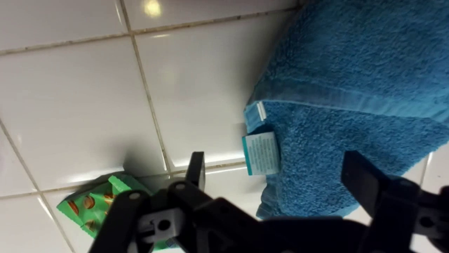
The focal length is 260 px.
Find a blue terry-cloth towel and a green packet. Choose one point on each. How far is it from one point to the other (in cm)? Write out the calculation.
Blue terry-cloth towel: pixel (351, 90), depth ≈ 16.2 cm
Green packet: pixel (85, 206), depth ≈ 20.8 cm
Gap across the image ≈ 21.2 cm
Depth gap = 20.8 − 16.2 = 4.6 cm
Distance = √(gap across the image² + depth gap²) = √(21.2² + 4.6²) = 21.7 cm
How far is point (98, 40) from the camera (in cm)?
16.9
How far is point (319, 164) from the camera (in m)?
0.183
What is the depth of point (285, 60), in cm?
15.7
